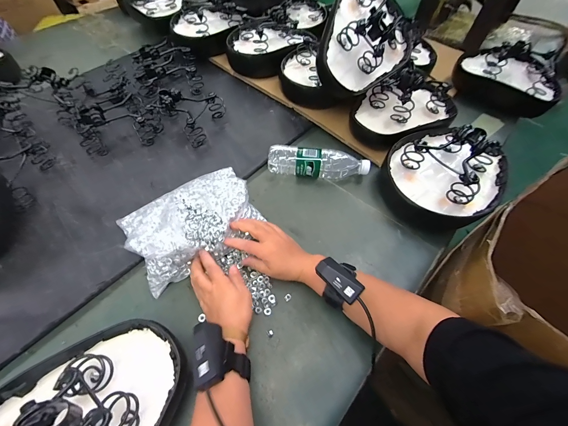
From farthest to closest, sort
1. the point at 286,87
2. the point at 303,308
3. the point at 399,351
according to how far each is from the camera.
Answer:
1. the point at 286,87
2. the point at 303,308
3. the point at 399,351

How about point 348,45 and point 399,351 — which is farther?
point 348,45

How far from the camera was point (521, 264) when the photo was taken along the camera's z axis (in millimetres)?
975

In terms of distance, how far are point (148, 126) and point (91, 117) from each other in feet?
0.370

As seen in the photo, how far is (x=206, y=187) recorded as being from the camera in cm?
52.2

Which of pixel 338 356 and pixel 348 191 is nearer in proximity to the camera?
pixel 338 356

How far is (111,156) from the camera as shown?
60.7 cm

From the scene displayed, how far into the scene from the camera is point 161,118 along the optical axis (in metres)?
0.662

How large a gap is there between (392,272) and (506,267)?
86.8cm

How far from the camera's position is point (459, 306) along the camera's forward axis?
0.439 meters

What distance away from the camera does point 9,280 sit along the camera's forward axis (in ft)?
1.471

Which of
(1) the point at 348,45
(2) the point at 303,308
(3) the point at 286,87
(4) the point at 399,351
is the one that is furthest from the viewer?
(3) the point at 286,87

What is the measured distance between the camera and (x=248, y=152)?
0.630 meters

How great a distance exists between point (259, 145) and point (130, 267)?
38.9 centimetres

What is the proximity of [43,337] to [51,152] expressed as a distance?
1.424ft

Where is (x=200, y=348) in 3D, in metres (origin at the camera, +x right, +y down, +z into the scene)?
(-0.098, 0.160, 0.302)

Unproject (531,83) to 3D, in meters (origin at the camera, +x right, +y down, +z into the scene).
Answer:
(0.693, -0.363, 0.716)

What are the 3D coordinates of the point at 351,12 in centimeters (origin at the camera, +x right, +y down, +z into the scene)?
(15.4, -45.8, 58.4)

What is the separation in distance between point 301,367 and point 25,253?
53.8 centimetres

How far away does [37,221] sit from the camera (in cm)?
51.4

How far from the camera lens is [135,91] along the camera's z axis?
713 millimetres

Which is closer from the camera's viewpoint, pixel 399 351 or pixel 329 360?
pixel 399 351

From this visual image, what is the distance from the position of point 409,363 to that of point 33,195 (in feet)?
2.528
